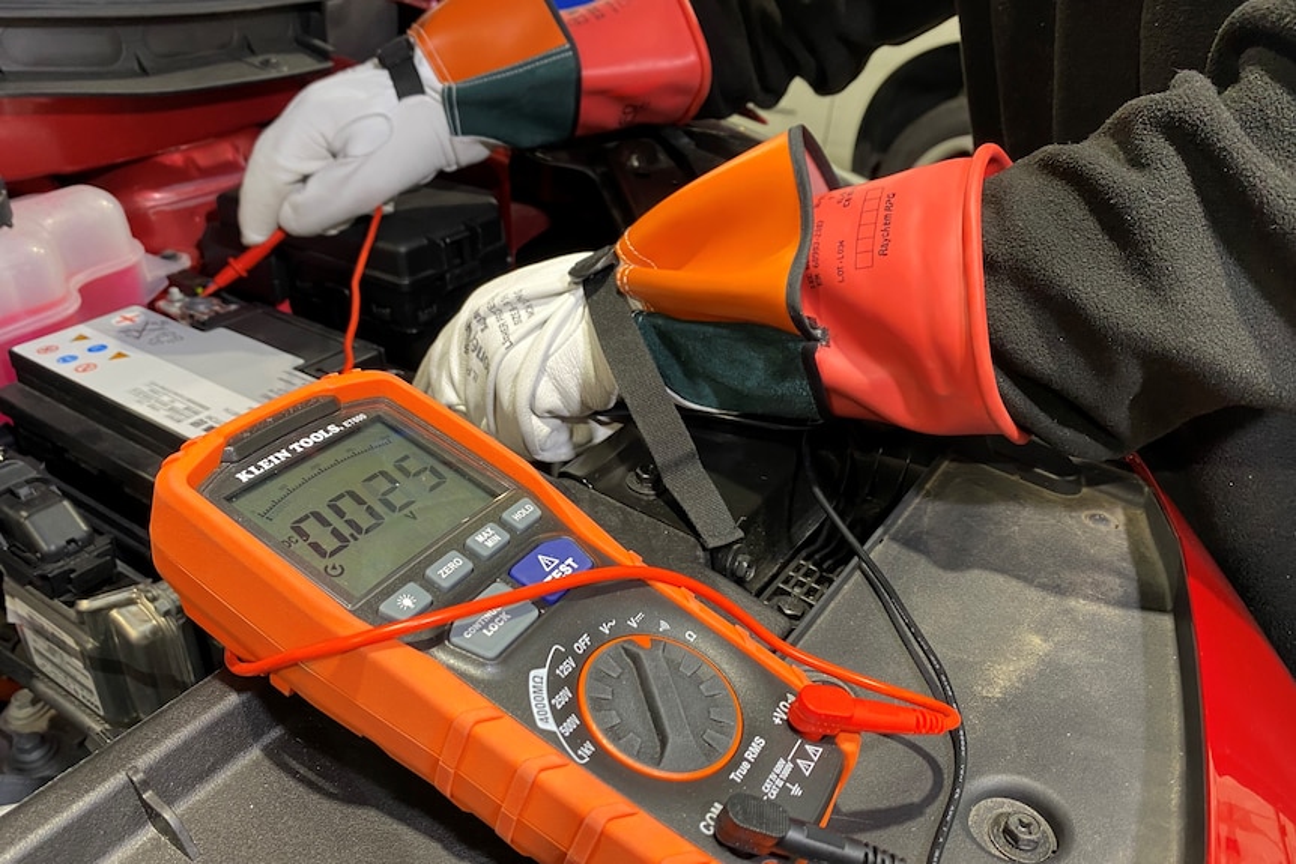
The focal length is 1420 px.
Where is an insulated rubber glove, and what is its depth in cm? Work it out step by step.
Pixel: (755, 310)
Edges: (426, 364), (981, 269)
Size in the image = √((981 - 426)² + (364 - 269)²) = 563 px
Physical size ≈ 27.0 cm
Distance = focal length · physical size / size in the image = 1420 · 27.0 / 563 = 68.1 cm
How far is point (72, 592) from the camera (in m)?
0.662
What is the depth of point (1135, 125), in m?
0.610
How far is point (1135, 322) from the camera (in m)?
0.604
